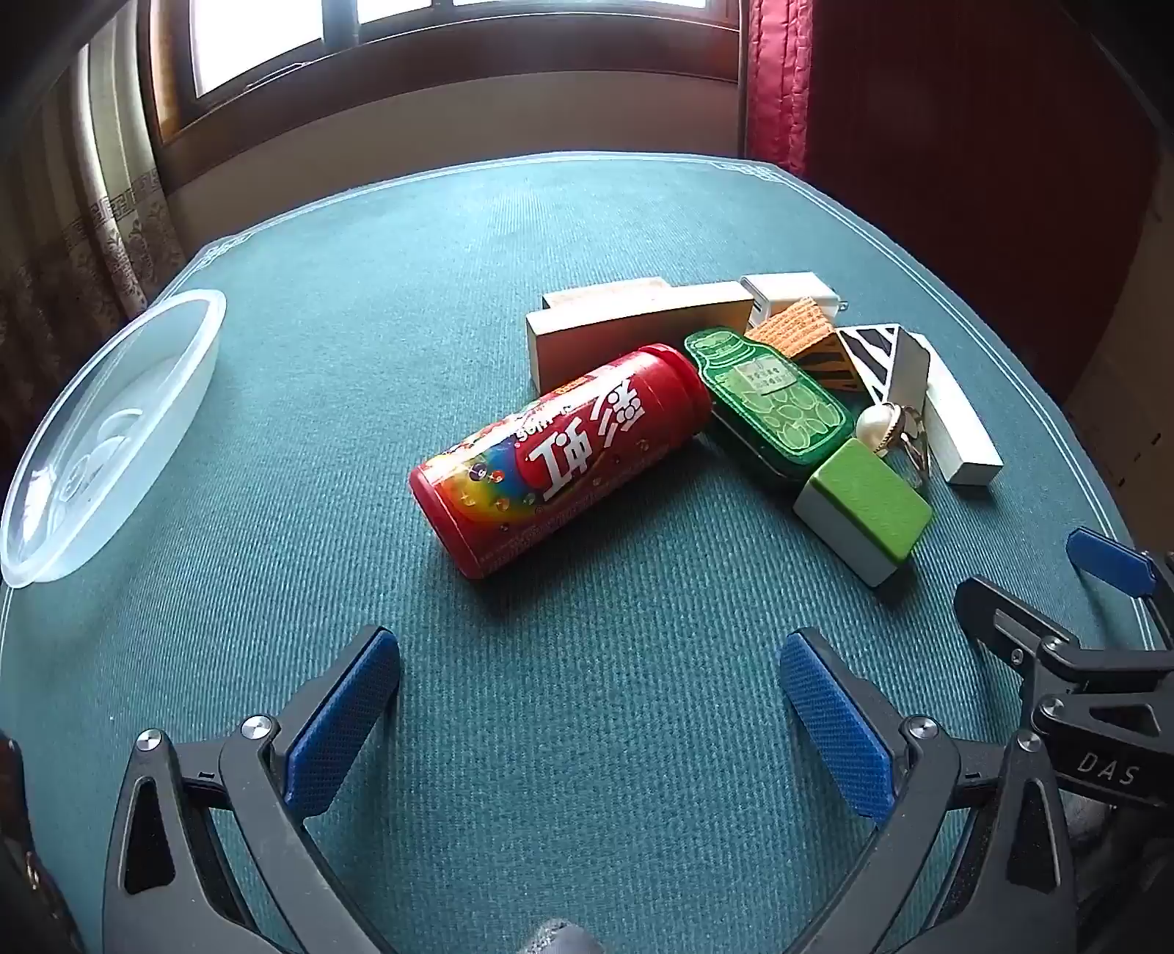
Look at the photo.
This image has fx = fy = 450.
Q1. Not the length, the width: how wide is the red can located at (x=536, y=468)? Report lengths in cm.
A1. 3.3 cm

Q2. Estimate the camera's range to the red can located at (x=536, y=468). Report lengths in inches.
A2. 4.5 in

